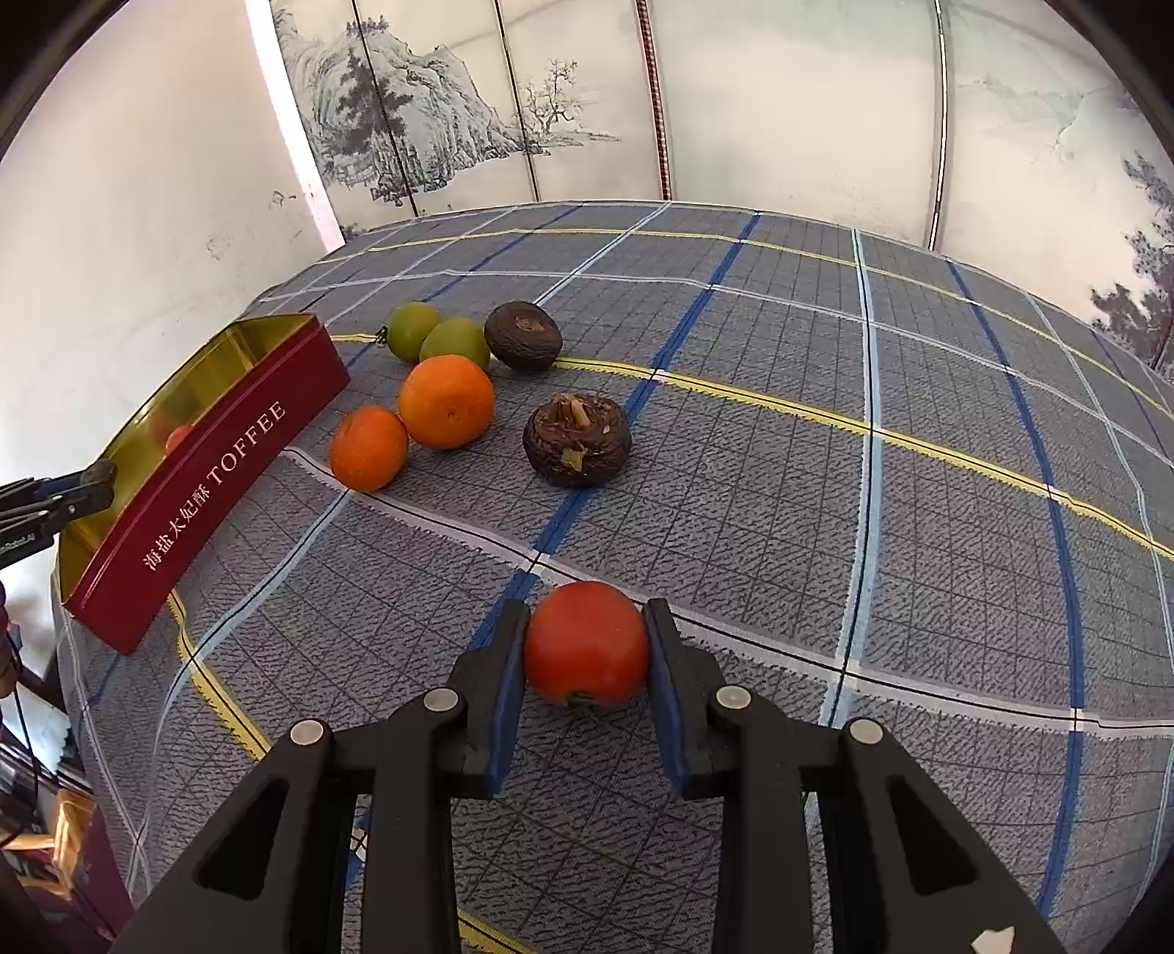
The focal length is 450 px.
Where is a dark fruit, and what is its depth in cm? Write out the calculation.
Location: (577, 439)
Opposite edges: (523, 440), (631, 440)
Span in the image = 631 − 523 = 108 px
True span ≈ 3.9 cm
Distance = focal length × true span / span in the image = 450 × 3.9 / 108 = 16.2 cm
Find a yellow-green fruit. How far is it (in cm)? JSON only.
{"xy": [458, 336], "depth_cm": 20.2}
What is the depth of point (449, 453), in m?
0.193
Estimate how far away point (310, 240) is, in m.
1.375
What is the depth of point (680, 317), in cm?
23.8
